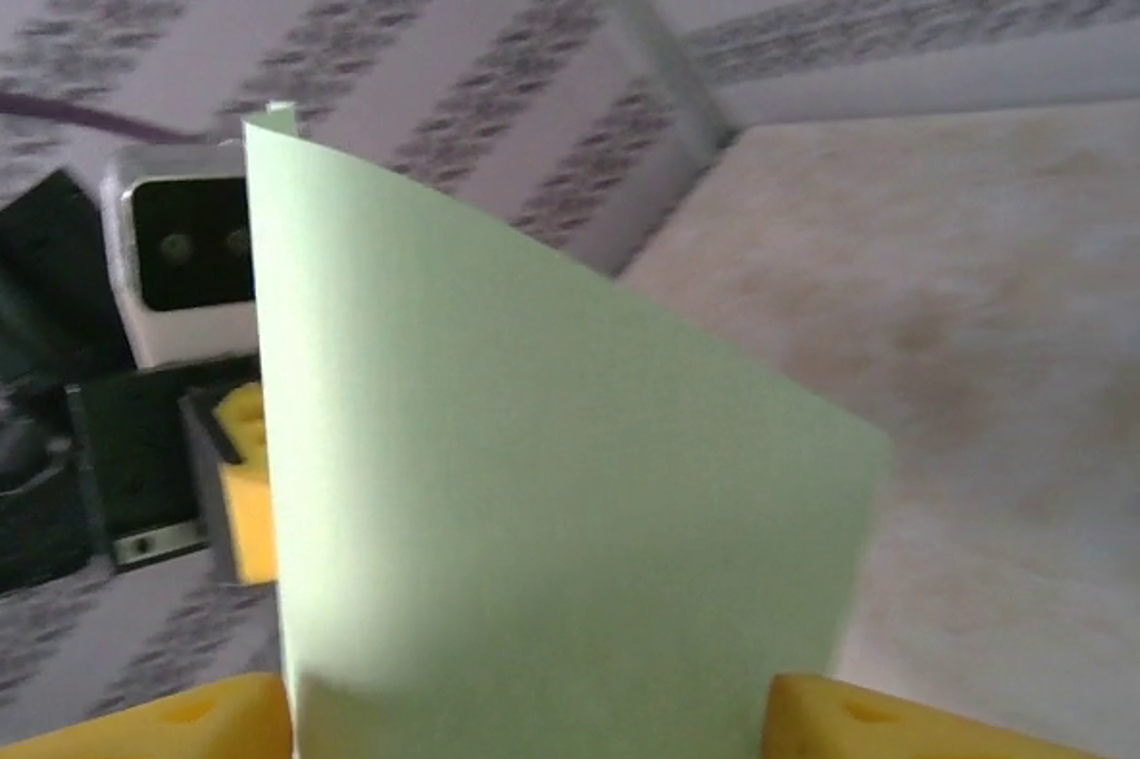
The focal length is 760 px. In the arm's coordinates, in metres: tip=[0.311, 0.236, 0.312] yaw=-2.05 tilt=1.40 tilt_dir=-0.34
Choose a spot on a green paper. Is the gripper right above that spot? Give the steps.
Green paper: at (570, 523)
Spot straight below the gripper: (530, 712)
Gap right in the image ≈ 0.019 m
Gap up in the image ≈ 0.010 m
Image right, in the arm's axes = (cos(yaw), sin(yaw)) = (cos(-2.05), sin(-2.05)) = (-0.461, -0.887)
Image up, in the arm's axes = (-sin(yaw), cos(yaw)) = (0.887, -0.461)
Move = gap right × image right + gap up × image up = 0.019 × (-0.461, -0.887) + 0.010 × (0.887, -0.461) = (0.000, -0.021) m
Target = tip + move = (0.311, 0.236) + (0.000, -0.021) = (0.311, 0.215) m
Distance to move = √(0.000² + (-0.021)²) = 0.021 m
Lined up (within 0.02 m)? 0.021 ≥ 0.02, so no
